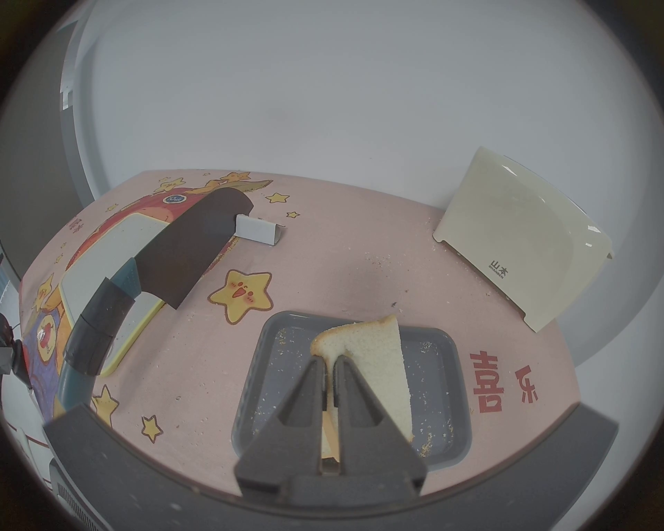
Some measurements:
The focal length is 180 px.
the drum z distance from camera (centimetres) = not in view
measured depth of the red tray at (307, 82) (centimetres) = no red tray visible
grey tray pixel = (277, 387)
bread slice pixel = (374, 364)
